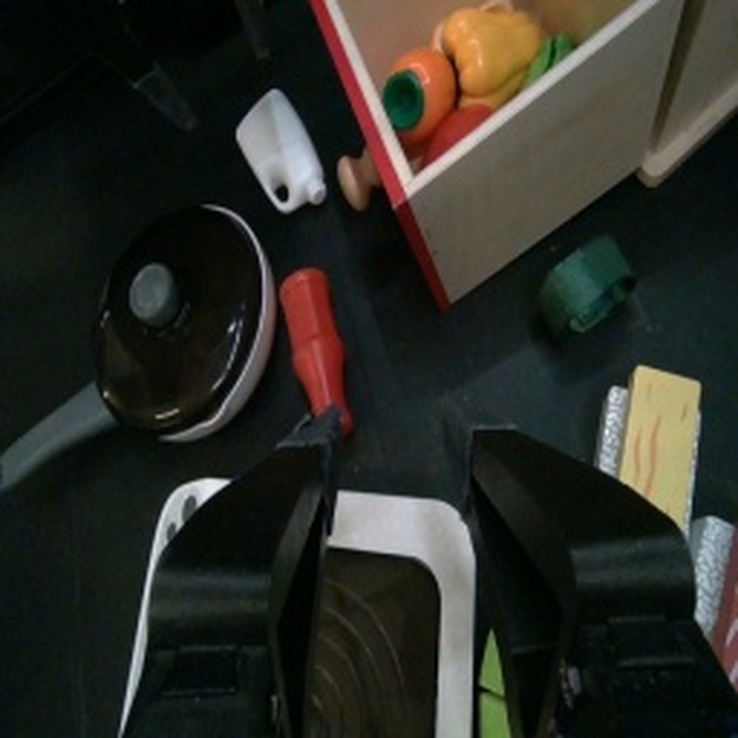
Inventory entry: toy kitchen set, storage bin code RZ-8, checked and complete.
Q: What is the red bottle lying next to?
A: A pan with a dark lid
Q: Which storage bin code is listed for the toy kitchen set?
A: RZ-8
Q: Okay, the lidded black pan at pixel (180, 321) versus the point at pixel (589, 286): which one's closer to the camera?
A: The point at pixel (589, 286).
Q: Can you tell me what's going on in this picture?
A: A black two-fingered gripper hovers over a dark surface scattered with toy kitchen items, beside an open wooden drawer holding toy vegetables.
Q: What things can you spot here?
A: Lidded pan, red bottle, white jug, wooden drawer, toy vegetables, green ring-shaped object, yellow block, black gripper
